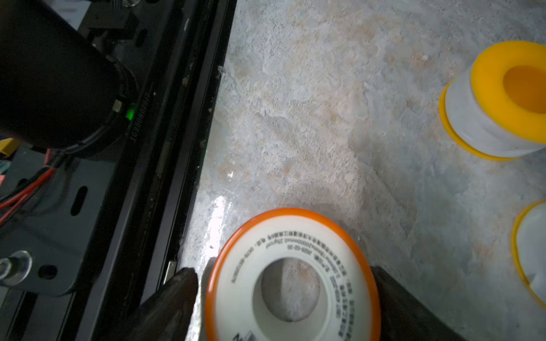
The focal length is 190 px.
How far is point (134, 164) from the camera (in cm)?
12.2
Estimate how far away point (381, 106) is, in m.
0.125
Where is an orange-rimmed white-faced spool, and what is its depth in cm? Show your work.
Location: (285, 232)
Opposite edges: (211, 274), (372, 274)
Span in the image = 372 − 211 = 161 px
Actual span ≈ 6.8 cm
Distance = focal length × actual span / span in the image = 190 × 6.8 / 161 = 8.0 cm
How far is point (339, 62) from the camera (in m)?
0.136
